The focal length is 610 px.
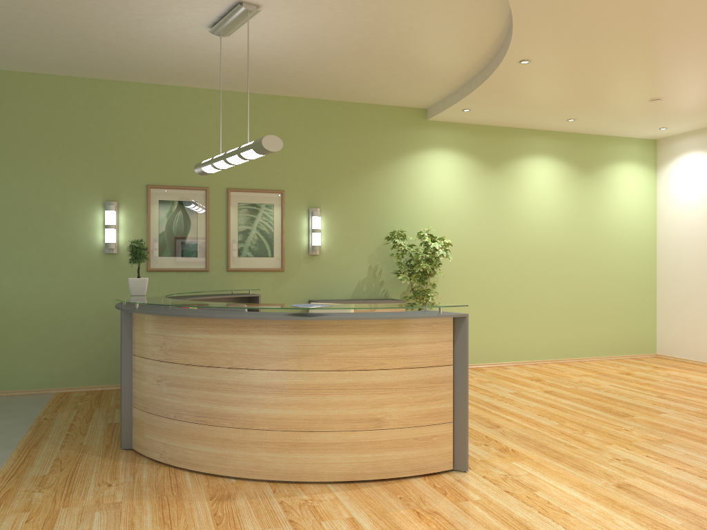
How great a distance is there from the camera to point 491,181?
8.50 meters

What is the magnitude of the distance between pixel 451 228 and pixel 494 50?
9.30 ft

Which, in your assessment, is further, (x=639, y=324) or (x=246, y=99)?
(x=639, y=324)

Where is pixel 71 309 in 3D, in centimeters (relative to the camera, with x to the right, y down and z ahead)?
(-312, 49, 678)

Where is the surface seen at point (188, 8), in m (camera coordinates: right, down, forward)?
(-1.34, -2.09, 5.00)

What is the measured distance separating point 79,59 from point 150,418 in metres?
3.92

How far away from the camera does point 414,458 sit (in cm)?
403

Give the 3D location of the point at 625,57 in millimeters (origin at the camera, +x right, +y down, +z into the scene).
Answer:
(2538, -1938, 5720)

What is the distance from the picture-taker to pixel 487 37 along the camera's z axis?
5.62 meters

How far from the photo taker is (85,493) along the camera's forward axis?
12.3 ft

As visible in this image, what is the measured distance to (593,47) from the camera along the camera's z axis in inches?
215

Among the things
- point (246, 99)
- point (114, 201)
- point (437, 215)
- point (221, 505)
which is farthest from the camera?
point (437, 215)

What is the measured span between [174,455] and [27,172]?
13.3ft

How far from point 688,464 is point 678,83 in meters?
4.14

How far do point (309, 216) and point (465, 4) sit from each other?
11.2 ft

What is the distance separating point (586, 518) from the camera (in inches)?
134

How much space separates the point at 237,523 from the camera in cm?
333

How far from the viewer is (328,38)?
18.5 feet

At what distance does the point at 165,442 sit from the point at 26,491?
2.87 ft

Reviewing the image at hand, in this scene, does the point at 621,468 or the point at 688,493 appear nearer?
the point at 688,493

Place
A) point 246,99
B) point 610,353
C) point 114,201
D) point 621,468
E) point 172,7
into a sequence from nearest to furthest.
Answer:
point 621,468 → point 172,7 → point 114,201 → point 246,99 → point 610,353

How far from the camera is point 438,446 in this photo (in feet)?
13.4

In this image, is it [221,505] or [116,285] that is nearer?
[221,505]
